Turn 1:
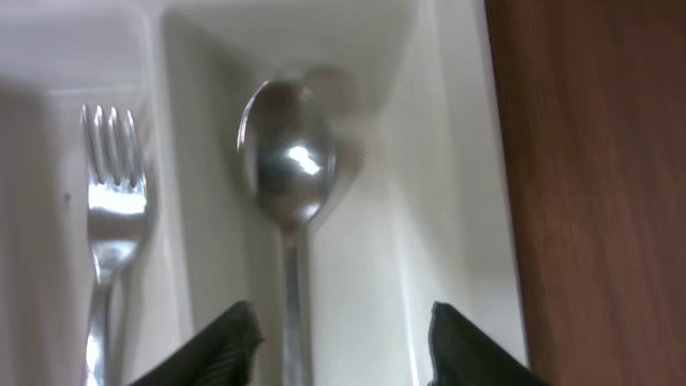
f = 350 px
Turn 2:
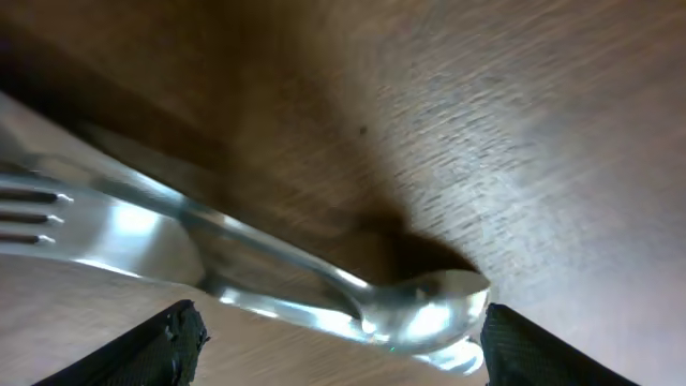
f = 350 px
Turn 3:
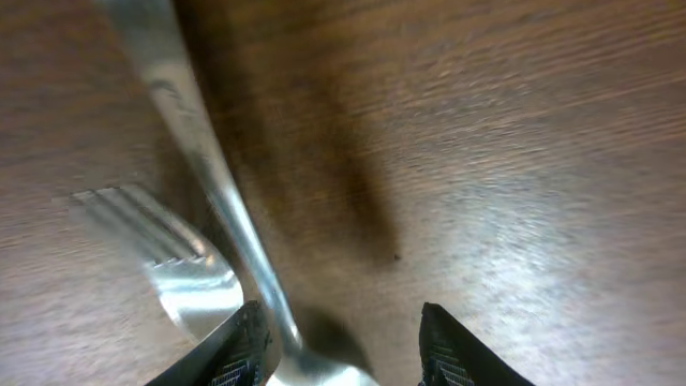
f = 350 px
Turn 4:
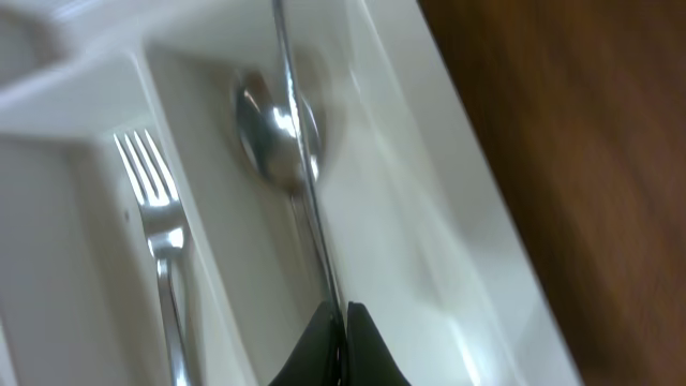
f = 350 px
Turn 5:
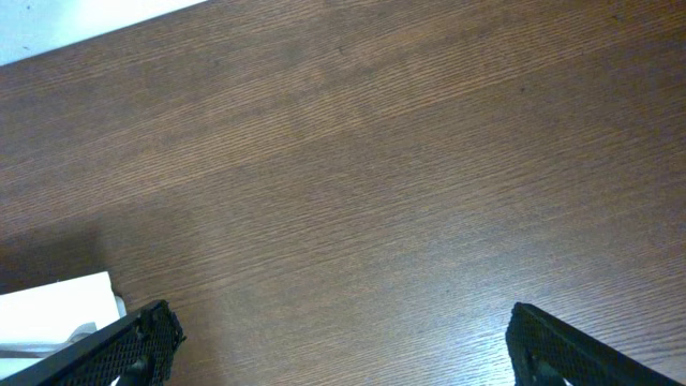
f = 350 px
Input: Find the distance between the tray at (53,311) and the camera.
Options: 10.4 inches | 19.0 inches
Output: 10.4 inches
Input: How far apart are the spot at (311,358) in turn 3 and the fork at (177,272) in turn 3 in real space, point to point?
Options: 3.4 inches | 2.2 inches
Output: 2.2 inches
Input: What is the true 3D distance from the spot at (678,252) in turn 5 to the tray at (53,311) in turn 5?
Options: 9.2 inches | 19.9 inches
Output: 19.9 inches
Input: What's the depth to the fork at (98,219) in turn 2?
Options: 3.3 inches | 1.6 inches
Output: 3.3 inches
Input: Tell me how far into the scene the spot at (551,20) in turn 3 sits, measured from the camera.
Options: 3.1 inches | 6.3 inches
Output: 3.1 inches
